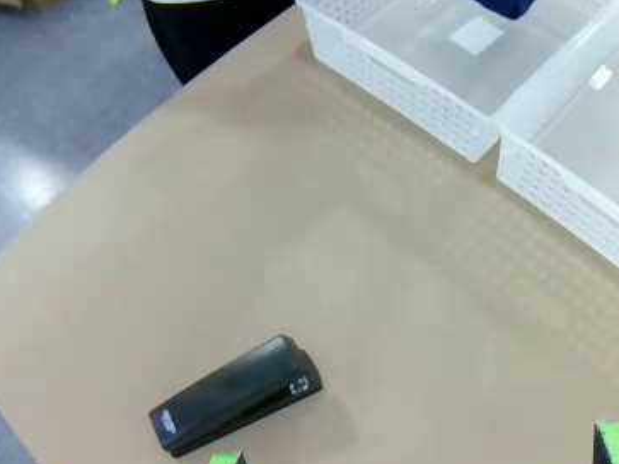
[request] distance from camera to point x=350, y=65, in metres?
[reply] 0.547 metres
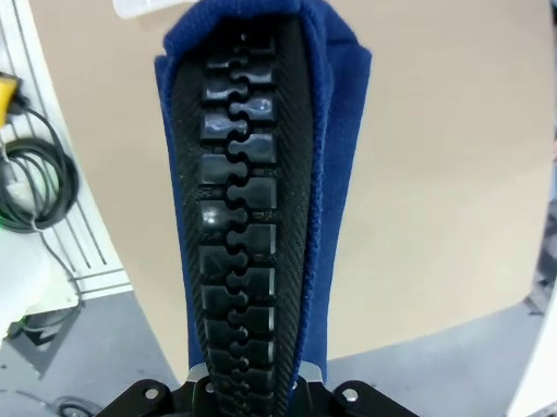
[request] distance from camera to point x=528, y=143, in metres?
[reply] 0.449 metres
